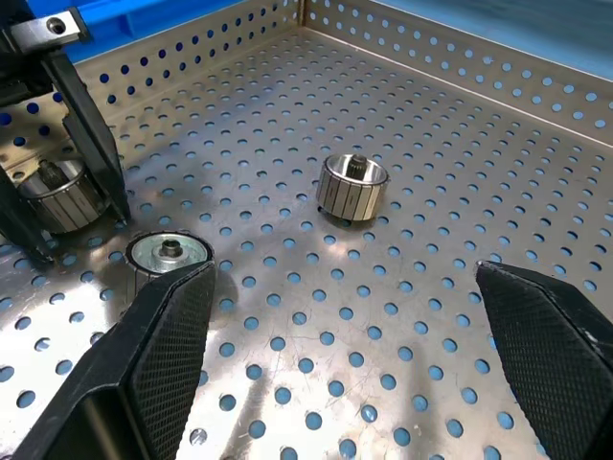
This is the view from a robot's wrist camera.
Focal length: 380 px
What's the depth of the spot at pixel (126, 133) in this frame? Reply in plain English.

Depth: 24.6 centimetres.

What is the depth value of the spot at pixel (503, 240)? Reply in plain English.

Depth: 21.3 centimetres.

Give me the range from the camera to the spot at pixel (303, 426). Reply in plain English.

About 14.3 centimetres.

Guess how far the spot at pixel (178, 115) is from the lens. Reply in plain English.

Roughly 26.2 centimetres.

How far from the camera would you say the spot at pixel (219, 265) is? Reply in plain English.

Close to 18.8 centimetres.

